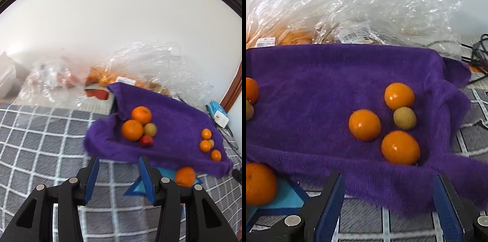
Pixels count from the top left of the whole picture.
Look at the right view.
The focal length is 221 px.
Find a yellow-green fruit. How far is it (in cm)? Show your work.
Pixel: (404, 117)
Edge pixels: (400, 108), (409, 129)
Size in the image = √((409 - 400)² + (129 - 108)²) = 23 px
Physical size ≈ 2.5 cm
Depth = focal length · physical size / size in the image = 221 · 2.5 / 23 = 24.0 cm
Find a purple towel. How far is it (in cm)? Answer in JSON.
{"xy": [320, 93], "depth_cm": 28.1}
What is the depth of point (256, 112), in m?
0.255
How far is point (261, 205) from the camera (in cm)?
17.5
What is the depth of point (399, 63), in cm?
31.0
